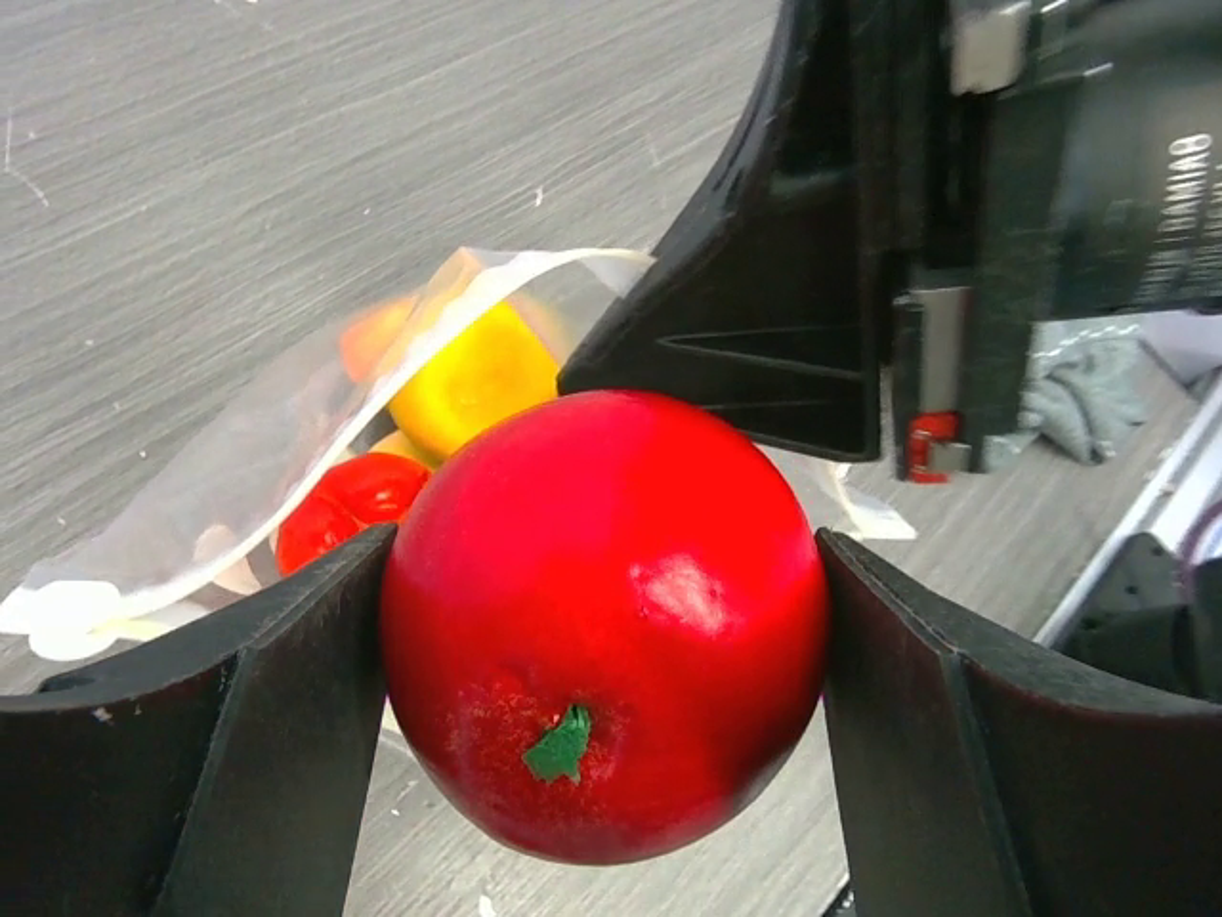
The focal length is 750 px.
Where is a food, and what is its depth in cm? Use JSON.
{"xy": [604, 591], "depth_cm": 10.1}
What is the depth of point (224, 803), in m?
0.08
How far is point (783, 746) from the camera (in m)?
0.11
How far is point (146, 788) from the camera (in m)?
0.07
